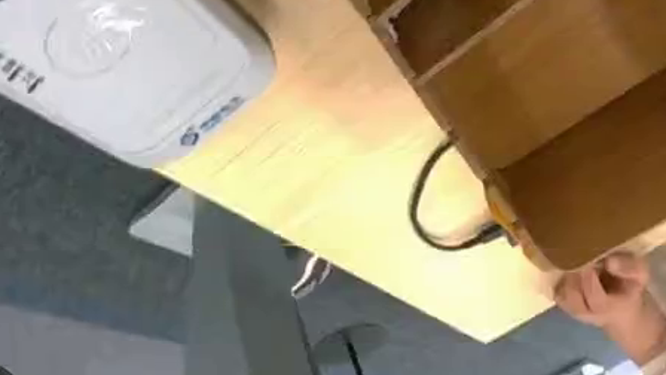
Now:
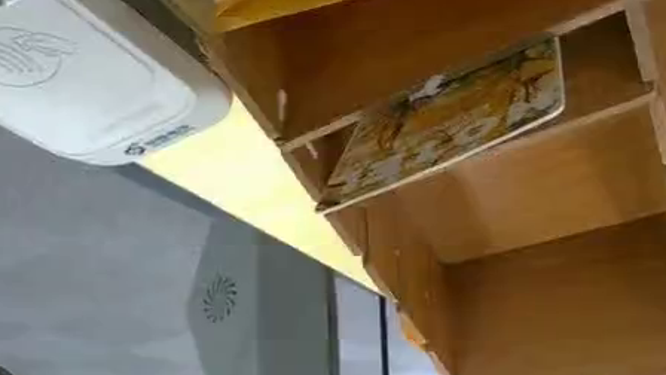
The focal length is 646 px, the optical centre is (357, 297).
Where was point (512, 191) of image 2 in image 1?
[549, 71]
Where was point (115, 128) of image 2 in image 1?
[173, 112]
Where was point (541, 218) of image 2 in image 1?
[578, 94]
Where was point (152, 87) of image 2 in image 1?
[212, 50]
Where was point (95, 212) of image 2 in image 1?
[58, 367]
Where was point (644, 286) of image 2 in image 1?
out of view
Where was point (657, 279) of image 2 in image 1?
out of view
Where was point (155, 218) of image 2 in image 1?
[119, 358]
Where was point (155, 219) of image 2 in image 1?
[120, 360]
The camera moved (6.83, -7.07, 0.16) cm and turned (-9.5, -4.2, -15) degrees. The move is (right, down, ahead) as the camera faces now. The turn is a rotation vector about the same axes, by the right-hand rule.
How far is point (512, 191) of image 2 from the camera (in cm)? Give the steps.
Match in image 1: (549, 71)
Lens distortion: small
Corrected for the turn = (549, 71) rotated by (9.5, 4.2, 15) degrees = (690, 7)
Parallax in y = 7 - 191 = -184 px
Pixels from centre = 7 - 297 = -290 px
Depth = (focal length · move down - pixels from centre · move ahead) / parallax = (646 · (-7.07) - (-290) · 0.16) / (-184) = (-4567.22 - (-46.4)) / (-184) = -4520.82 / (-184) = 24.6 cm
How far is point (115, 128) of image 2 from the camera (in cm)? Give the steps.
Match in image 1: (173, 112)
Lens distortion: small
Corrected for the turn = (173, 112) rotated by (9.5, 4.2, 15) degrees = (283, -44)
Parallax in y = -44 - 128 = -172 px
Pixels from centre = -44 - 297 = -341 px
Depth = (focal length · move down - pixels from centre · move ahead) / parallax = (646 · (-7.07) - (-341) · 0.16) / (-172) = (-4567.22 - (-54.56)) / (-172) = -4512.66 / (-172) = 26.2 cm
